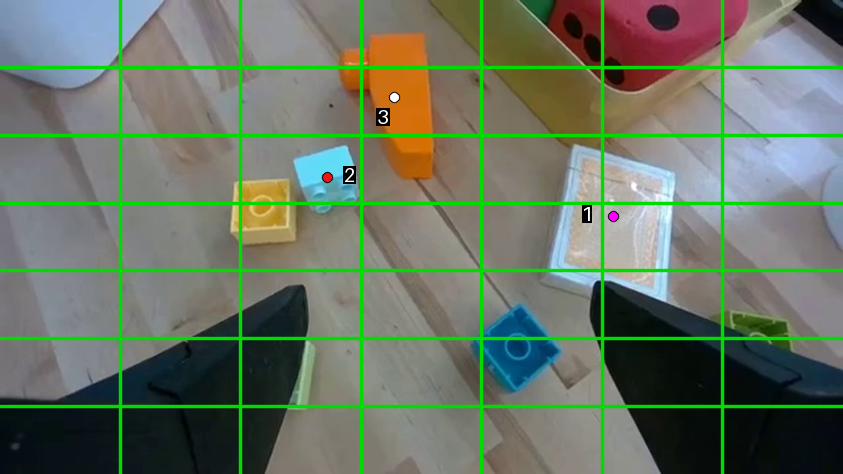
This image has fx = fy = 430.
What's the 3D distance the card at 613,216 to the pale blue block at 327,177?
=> 16.6 cm
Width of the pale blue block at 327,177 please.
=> 3.1 cm, roughly.
